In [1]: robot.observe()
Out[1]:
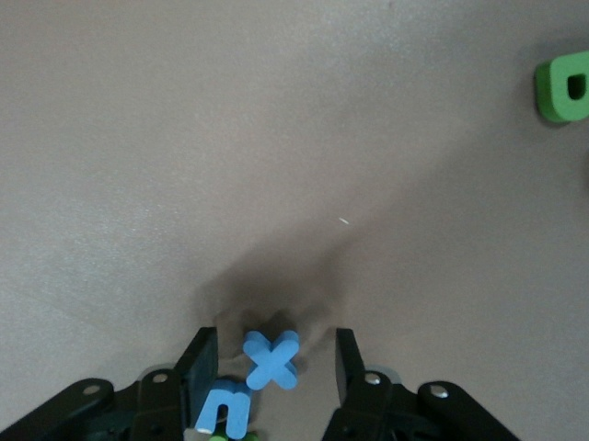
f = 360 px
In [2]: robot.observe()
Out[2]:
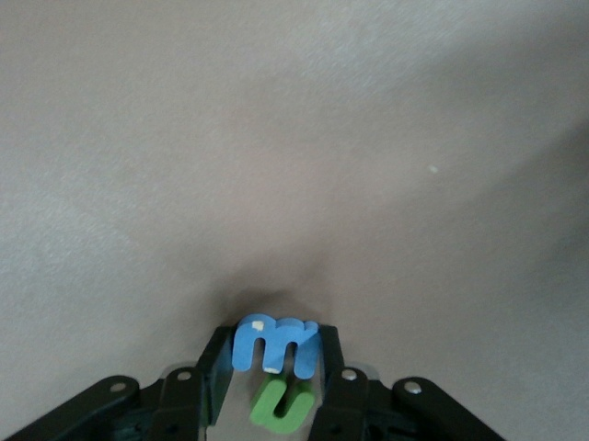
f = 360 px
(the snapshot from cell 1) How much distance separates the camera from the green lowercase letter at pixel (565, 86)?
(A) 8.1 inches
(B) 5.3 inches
B
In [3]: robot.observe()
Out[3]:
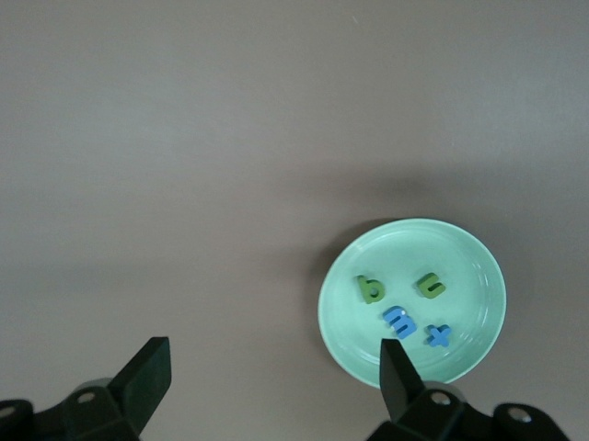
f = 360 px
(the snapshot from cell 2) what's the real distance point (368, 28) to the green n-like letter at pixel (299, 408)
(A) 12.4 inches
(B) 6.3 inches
B
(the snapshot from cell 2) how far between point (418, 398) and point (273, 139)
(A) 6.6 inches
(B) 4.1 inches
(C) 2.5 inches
B
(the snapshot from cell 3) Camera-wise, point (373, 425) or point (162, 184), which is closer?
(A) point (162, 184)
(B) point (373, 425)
A
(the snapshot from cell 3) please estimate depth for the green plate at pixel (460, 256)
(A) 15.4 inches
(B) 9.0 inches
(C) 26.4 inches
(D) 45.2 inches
A
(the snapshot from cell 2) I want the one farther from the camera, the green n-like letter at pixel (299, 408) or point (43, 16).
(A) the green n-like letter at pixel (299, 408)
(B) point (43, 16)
A
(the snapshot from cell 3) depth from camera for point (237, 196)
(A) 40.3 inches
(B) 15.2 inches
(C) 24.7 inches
B
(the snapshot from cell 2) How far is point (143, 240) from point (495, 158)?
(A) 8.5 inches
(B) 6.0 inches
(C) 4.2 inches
B
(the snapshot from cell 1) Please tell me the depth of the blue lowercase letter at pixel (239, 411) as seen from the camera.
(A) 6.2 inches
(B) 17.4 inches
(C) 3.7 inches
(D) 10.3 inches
A
